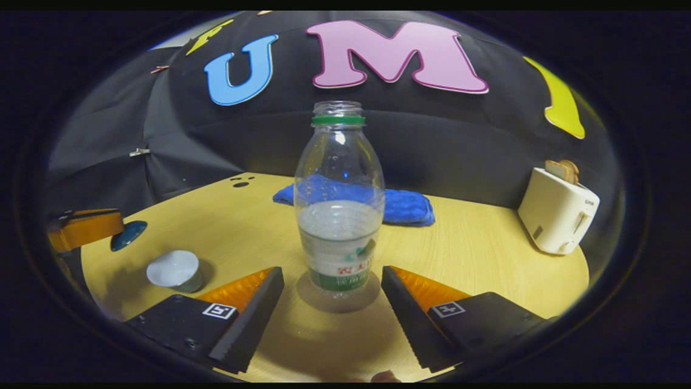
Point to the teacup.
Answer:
[175, 270]

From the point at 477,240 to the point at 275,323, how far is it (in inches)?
14.50

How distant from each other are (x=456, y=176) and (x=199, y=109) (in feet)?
3.00

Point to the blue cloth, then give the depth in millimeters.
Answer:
(403, 206), 356 millimeters

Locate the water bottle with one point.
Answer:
(340, 212)

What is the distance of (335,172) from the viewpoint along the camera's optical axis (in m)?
0.12

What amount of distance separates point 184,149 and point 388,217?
0.83m

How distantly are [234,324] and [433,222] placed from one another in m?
0.37

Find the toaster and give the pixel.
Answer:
(557, 210)

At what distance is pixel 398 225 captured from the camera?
33.6 cm

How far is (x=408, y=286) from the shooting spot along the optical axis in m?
0.11

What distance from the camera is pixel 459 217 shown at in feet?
1.19

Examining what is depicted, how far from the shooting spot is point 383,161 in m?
0.49

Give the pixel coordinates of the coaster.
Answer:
[338, 293]

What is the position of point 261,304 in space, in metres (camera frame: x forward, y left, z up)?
(0.081, 0.049, -0.073)

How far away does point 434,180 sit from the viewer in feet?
1.55

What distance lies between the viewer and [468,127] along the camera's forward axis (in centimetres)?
34.1

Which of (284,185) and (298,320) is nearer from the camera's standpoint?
(298,320)

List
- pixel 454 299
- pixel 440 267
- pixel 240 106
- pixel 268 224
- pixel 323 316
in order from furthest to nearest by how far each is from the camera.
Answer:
pixel 240 106
pixel 268 224
pixel 440 267
pixel 323 316
pixel 454 299

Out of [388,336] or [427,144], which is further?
[427,144]

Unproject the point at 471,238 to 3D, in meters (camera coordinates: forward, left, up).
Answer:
(0.281, -0.249, -0.088)

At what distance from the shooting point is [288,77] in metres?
0.39
